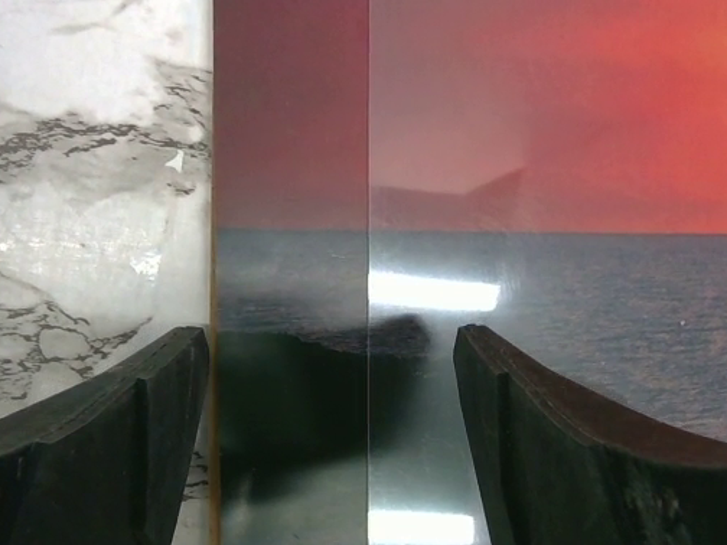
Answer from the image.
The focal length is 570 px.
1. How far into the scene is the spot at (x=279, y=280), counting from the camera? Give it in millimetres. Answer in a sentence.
The distance from the camera to the spot at (x=279, y=280) is 159 mm.
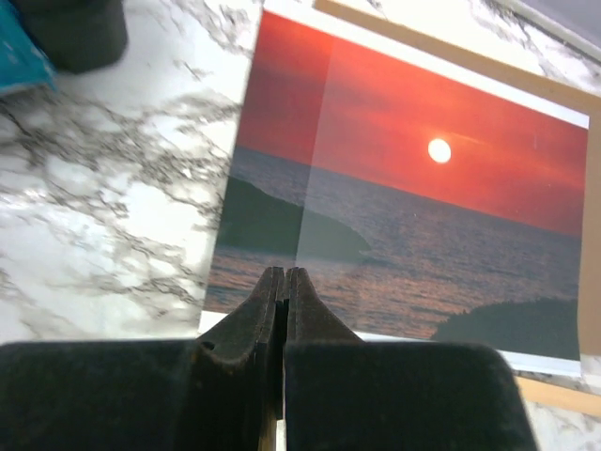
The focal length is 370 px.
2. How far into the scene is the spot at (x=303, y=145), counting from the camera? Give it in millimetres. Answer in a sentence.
The distance from the camera to the spot at (x=303, y=145) is 328 mm.
